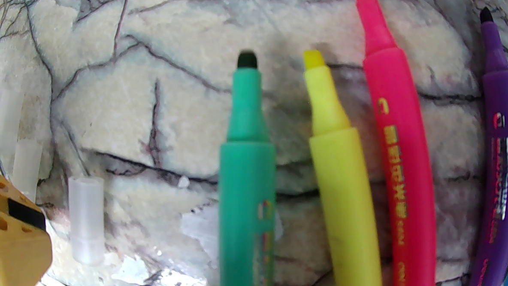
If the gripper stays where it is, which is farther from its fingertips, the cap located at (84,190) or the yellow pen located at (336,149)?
The cap

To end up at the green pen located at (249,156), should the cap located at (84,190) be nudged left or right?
Right

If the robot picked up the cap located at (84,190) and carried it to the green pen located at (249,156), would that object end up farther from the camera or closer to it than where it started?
Closer

